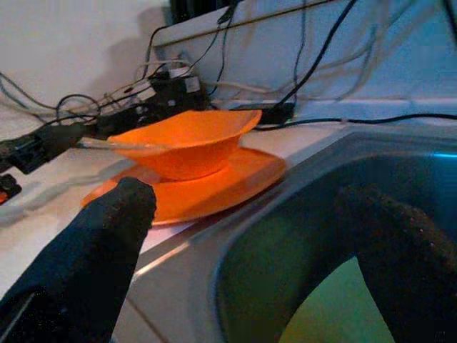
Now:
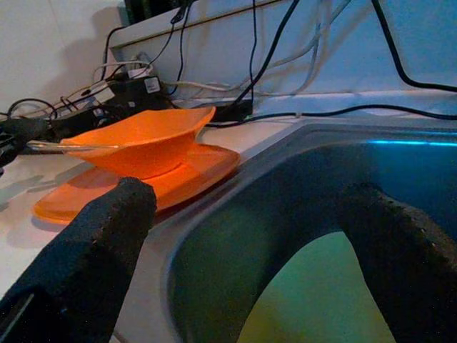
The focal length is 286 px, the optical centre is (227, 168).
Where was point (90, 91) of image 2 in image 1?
[132, 89]
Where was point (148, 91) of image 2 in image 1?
[188, 90]
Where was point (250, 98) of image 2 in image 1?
[293, 101]
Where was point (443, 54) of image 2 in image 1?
out of view
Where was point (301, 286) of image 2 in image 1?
[345, 304]
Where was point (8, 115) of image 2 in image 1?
[57, 109]
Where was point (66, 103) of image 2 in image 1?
[109, 99]
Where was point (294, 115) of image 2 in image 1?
[339, 121]
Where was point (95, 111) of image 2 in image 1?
[137, 108]
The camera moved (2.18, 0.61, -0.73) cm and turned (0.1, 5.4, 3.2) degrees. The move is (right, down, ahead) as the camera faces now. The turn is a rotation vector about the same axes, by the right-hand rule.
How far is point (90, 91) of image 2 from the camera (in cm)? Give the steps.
In image 1: (132, 89)
Lens distortion: small
With the camera's turn undone = (132, 89) rotated by (-0.1, -5.4, -3.2) degrees = (97, 93)
Shift in x = 97 - 90 = 7 px, too small to triangulate
Estimated depth ≈ 72.8 cm
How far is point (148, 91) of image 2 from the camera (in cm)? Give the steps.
In image 1: (188, 90)
Lens distortion: small
With the camera's turn undone = (188, 90) rotated by (-0.1, -5.4, -3.2) degrees = (156, 92)
Shift in x = 156 - 148 = 8 px, too small to triangulate
Estimated depth ≈ 73.0 cm
